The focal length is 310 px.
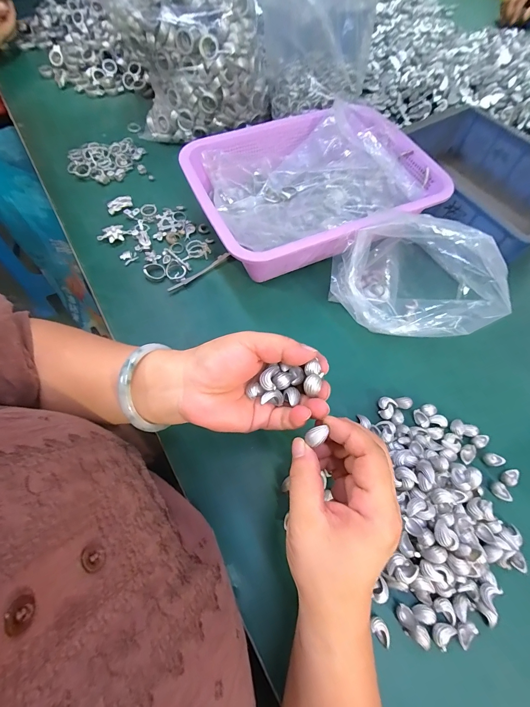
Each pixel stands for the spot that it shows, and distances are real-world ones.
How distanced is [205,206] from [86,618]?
36.9 cm

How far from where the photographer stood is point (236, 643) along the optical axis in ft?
0.610

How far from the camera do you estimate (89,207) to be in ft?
1.471

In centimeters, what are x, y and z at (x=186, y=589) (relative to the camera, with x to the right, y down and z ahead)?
(-4.6, 13.8, 17.9)

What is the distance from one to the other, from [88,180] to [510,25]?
0.988 m

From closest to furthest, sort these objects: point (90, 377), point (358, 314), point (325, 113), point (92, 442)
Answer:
1. point (92, 442)
2. point (90, 377)
3. point (358, 314)
4. point (325, 113)

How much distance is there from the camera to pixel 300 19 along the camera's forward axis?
1.455 ft

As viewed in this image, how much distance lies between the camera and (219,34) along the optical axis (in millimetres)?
409

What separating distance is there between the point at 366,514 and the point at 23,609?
0.546ft

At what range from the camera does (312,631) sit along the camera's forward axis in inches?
7.08

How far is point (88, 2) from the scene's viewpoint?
0.633m

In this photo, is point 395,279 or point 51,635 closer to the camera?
point 51,635

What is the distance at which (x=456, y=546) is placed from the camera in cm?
24.9

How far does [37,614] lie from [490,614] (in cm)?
32.2

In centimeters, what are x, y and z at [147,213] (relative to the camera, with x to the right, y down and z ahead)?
(-17.2, -20.4, 44.7)

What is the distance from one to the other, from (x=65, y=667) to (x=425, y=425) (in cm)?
32.0

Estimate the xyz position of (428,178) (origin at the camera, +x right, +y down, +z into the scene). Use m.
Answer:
(0.213, -0.228, 0.397)

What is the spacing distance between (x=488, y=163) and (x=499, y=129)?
4.4 centimetres

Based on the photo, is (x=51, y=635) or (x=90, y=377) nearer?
(x=51, y=635)

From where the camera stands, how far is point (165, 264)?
40.7 cm

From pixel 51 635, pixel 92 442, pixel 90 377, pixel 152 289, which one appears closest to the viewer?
pixel 51 635

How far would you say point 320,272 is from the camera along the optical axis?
0.416 m
